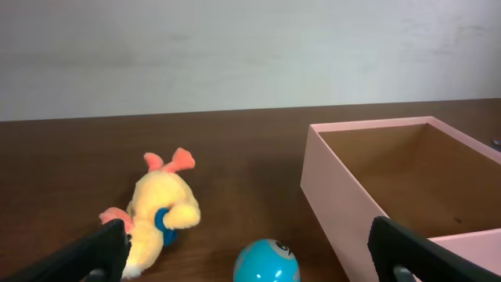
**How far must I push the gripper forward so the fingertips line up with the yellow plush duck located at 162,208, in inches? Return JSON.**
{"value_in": 5}

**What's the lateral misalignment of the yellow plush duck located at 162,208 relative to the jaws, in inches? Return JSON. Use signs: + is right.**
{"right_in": -4}

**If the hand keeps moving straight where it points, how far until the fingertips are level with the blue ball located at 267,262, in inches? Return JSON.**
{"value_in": 3}

